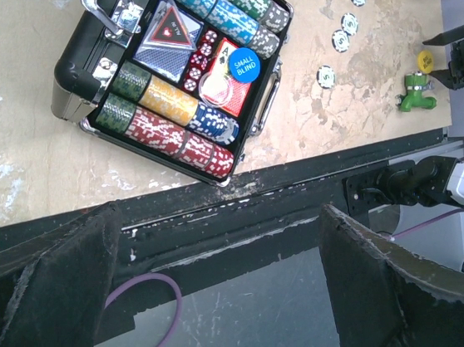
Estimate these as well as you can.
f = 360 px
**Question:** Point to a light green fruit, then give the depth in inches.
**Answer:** Not in this picture

